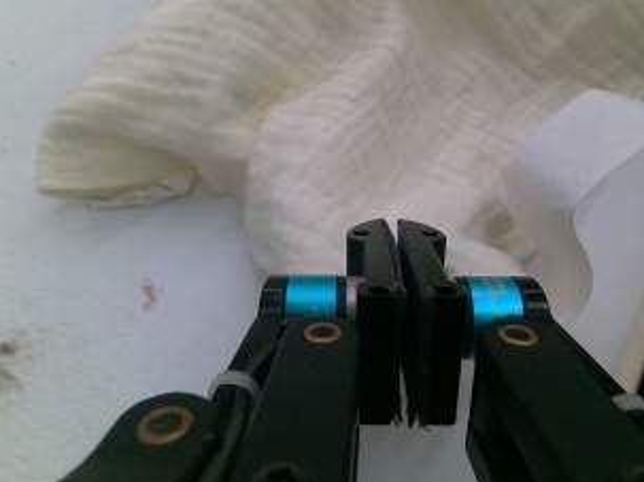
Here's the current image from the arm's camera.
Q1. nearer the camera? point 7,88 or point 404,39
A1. Point 404,39, I think.

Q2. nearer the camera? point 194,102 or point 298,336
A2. Point 298,336, I think.

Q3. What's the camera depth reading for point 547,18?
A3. Its depth is about 7.6 inches.

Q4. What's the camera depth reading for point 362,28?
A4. About 7.5 inches.

